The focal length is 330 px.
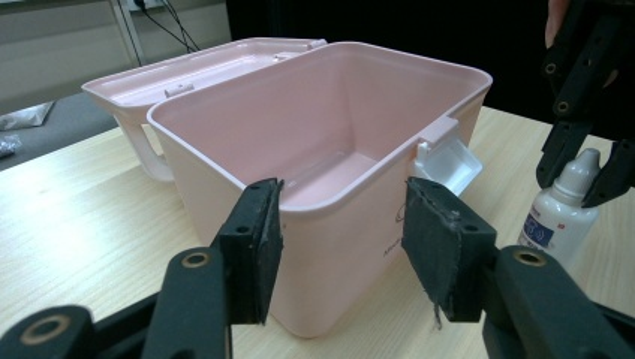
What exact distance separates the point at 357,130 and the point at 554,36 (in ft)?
0.75

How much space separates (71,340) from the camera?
1.98 inches

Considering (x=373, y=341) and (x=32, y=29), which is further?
(x=32, y=29)

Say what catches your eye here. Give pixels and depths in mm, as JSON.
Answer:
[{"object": "white latch", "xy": [448, 160], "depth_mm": 199}, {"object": "blue-printed label", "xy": [541, 229], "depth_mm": 195}]

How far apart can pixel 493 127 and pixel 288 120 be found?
29.4 centimetres

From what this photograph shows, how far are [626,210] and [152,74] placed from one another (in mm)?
497

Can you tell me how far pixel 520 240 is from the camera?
216 mm

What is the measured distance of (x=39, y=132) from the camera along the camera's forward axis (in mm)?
1721

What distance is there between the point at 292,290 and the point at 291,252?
35 mm

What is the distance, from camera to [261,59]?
1.362 feet

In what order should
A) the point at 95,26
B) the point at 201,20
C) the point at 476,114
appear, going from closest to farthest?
the point at 476,114 → the point at 95,26 → the point at 201,20

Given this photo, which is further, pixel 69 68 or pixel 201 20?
pixel 201 20

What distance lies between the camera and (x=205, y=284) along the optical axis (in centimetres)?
6.2

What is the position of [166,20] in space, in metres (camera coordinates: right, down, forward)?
(-0.683, -0.726, 1.467)

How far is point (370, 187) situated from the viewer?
16.3cm

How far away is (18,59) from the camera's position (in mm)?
1214

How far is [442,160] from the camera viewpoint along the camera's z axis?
19.5 centimetres

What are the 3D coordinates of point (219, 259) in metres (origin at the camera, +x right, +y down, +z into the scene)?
(-0.021, 0.017, 0.069)
